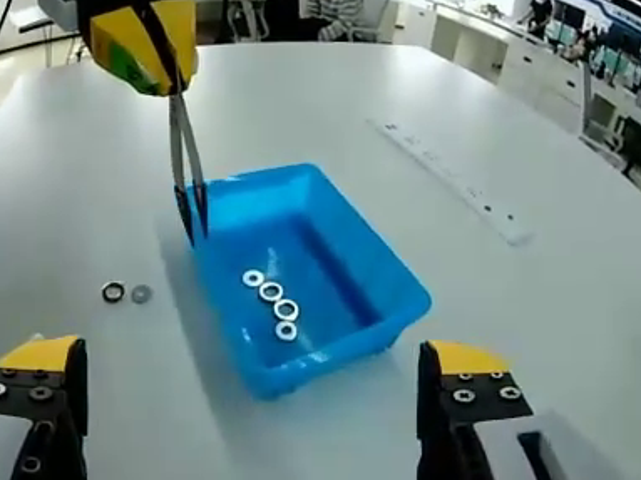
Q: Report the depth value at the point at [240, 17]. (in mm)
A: 2011 millimetres
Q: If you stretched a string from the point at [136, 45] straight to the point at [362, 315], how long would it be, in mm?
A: 229 millimetres
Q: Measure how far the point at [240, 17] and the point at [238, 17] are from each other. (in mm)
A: 13 millimetres
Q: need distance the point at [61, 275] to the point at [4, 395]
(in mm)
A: 184 millimetres
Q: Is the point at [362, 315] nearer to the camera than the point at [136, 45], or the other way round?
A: the point at [136, 45]
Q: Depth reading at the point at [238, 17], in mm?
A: 2012 millimetres
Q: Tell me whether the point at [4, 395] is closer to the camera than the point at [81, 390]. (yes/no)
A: yes
